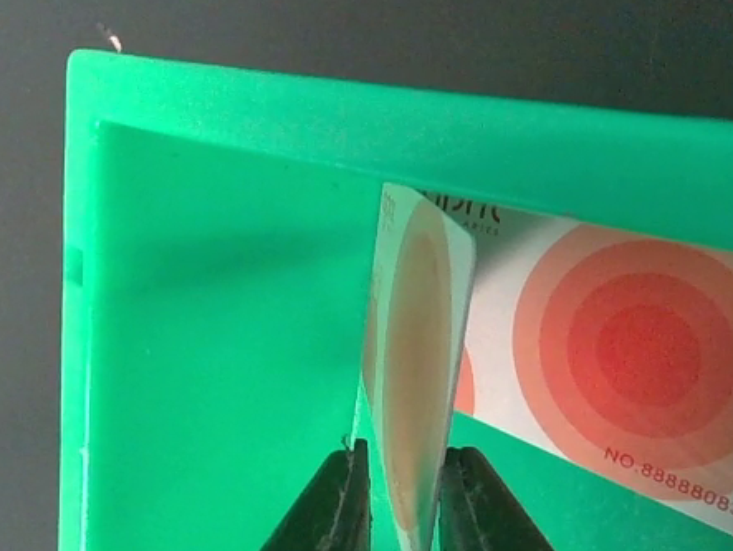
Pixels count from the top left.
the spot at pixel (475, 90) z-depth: 144 mm
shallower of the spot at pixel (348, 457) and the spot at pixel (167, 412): the spot at pixel (348, 457)
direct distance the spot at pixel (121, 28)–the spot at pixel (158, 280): 146 mm
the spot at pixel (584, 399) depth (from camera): 129 mm
